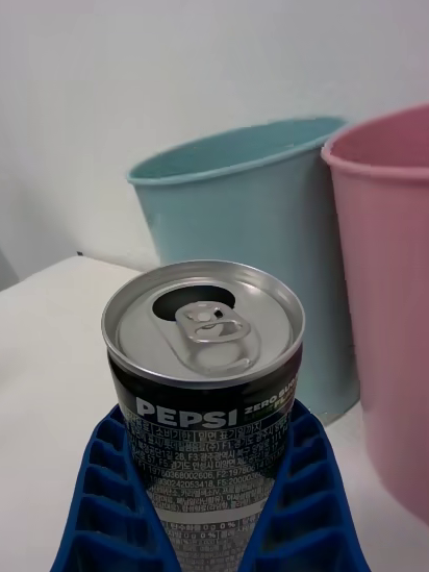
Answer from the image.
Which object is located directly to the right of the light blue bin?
The pink bin is located directly to the right of the light blue bin.

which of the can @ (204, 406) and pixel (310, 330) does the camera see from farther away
pixel (310, 330)

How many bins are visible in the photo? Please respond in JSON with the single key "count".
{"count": 2}

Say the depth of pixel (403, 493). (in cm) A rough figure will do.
about 26 cm

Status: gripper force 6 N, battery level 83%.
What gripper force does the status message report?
The status message reports a gripper force of 6 N.

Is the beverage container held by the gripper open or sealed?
It is open.

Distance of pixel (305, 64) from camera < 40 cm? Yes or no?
yes

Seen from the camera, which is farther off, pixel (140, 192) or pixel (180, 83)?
pixel (180, 83)

